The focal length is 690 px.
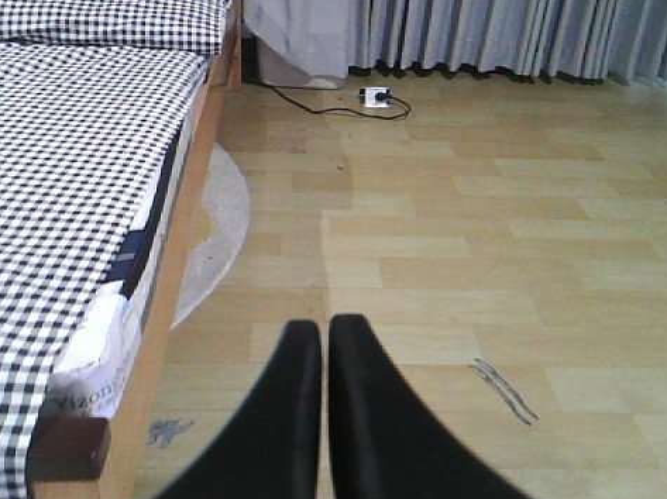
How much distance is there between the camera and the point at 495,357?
1.511m

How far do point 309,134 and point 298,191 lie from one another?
1.302 ft

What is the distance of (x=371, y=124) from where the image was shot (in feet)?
8.111

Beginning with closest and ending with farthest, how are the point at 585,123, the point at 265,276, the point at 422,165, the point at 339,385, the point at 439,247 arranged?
the point at 339,385 < the point at 265,276 < the point at 439,247 < the point at 422,165 < the point at 585,123

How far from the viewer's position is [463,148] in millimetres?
2346

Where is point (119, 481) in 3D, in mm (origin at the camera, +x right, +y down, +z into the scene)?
(-240, 258, 805)

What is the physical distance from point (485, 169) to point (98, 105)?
4.400 ft

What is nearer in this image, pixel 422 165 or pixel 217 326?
pixel 217 326

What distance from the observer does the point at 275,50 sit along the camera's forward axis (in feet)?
8.568

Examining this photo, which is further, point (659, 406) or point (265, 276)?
point (265, 276)

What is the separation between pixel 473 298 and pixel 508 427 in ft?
1.272

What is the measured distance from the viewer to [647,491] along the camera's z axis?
126.4 cm

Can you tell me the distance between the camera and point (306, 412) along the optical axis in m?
0.089

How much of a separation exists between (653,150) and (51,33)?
1965 millimetres

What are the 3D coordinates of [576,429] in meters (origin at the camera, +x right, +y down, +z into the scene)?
(0.458, 0.338, 1.367)

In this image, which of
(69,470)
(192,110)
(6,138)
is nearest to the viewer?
(69,470)

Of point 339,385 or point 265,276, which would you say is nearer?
point 339,385

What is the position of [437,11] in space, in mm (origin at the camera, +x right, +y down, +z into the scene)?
(421, -956, 2748)

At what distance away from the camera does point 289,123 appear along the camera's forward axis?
96.37 inches

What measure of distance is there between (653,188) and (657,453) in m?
1.112

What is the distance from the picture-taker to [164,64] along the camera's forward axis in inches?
57.19

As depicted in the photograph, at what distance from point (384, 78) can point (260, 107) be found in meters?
0.616

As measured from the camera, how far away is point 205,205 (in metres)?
1.918
